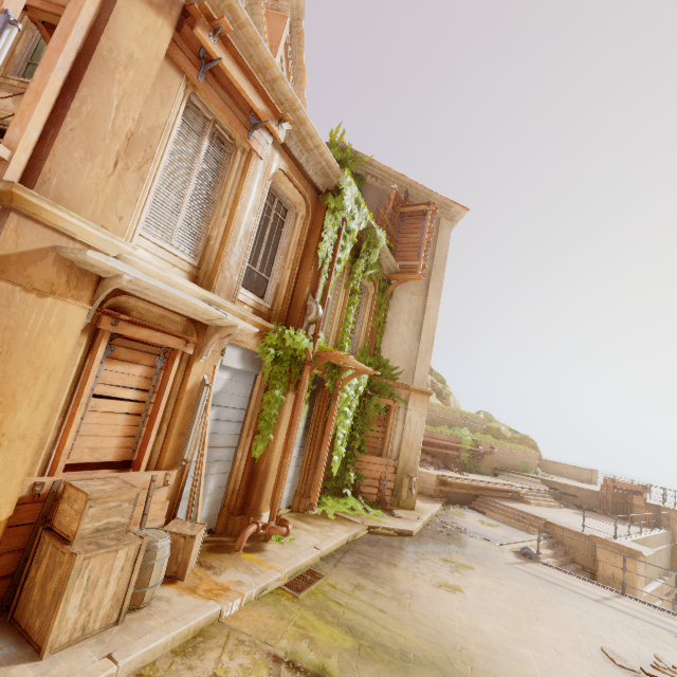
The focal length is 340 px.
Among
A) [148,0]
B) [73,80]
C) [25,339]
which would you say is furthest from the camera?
[148,0]

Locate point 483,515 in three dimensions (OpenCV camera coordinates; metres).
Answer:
(6.58, 8.02, 15.32)

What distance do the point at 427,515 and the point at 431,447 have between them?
690 centimetres

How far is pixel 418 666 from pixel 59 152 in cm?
804

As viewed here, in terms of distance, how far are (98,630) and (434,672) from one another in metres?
4.36

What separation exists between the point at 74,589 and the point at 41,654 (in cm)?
57

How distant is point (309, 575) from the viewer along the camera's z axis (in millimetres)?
6527

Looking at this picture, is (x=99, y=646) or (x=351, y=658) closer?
(x=99, y=646)

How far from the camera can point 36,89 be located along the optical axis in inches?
148

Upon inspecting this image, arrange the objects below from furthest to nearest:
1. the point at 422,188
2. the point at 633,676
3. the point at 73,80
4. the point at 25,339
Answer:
1. the point at 422,188
2. the point at 633,676
3. the point at 73,80
4. the point at 25,339

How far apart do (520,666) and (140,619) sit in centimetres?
562

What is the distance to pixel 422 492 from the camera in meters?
15.9

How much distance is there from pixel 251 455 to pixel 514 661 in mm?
5797

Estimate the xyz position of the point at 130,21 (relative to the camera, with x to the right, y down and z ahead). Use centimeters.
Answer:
(-271, -412, 441)

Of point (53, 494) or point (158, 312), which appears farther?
point (158, 312)

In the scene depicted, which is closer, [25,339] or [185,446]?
[25,339]

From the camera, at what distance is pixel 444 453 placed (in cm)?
1970

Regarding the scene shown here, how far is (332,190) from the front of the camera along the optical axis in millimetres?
9133

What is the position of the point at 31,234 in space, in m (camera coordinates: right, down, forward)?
(-3.30, -1.12, 3.64)

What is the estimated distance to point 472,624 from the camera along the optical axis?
6.12 m

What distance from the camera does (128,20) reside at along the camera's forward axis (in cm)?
438

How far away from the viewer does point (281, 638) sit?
4.70 m

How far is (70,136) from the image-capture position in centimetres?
396
